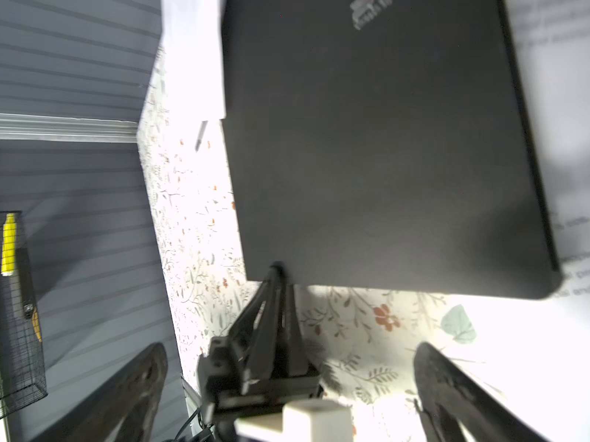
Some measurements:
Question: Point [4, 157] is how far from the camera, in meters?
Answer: 0.611 meters or so.

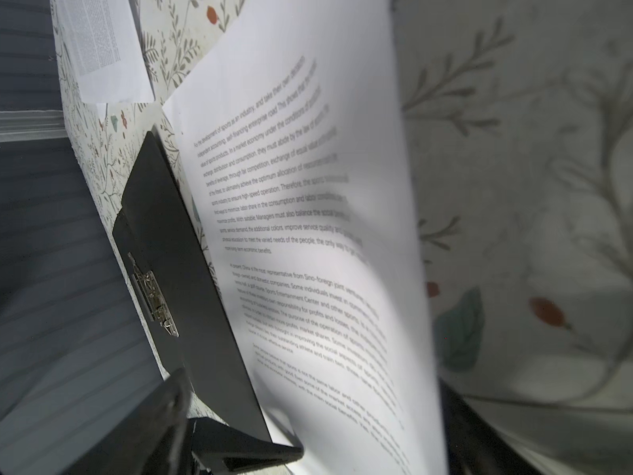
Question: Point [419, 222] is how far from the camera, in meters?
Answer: 0.088 meters or so.

